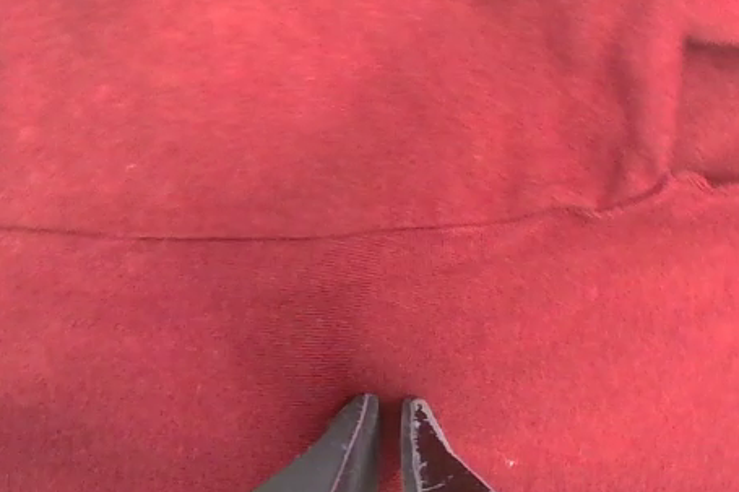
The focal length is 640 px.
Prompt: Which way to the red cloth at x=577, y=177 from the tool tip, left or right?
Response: Right

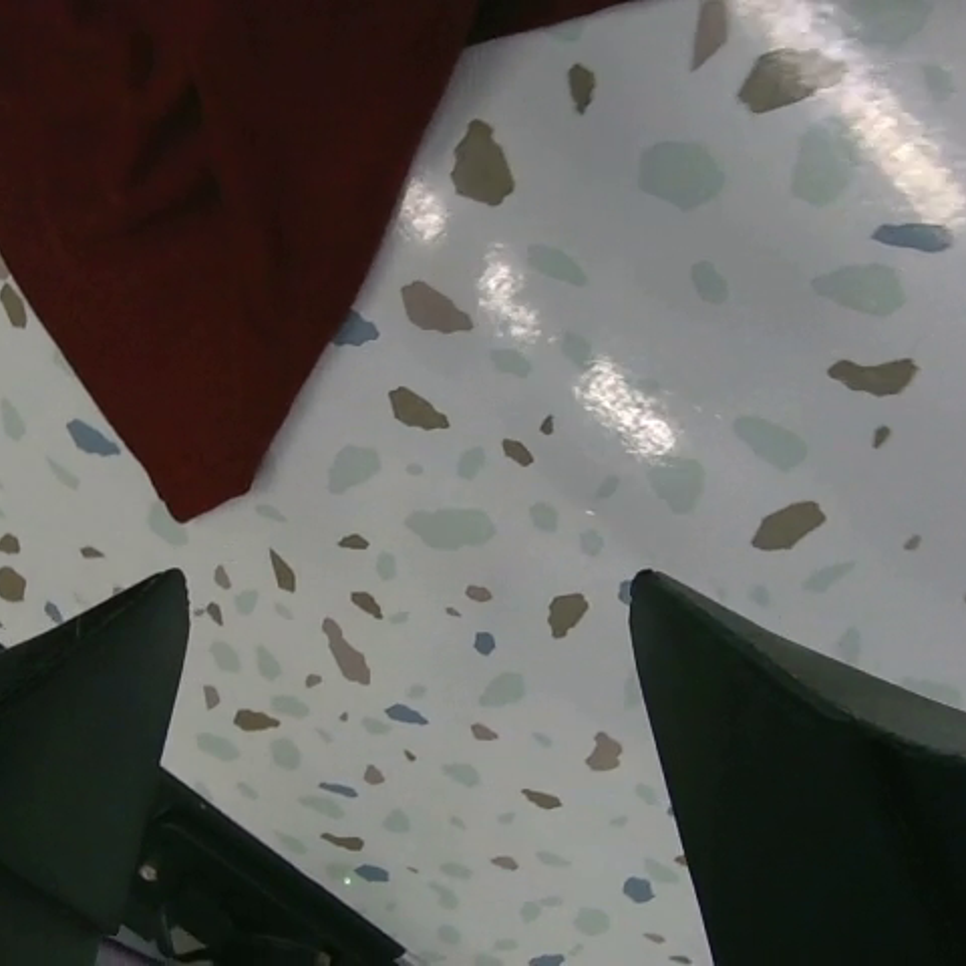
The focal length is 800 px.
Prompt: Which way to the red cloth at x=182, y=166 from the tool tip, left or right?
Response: Left

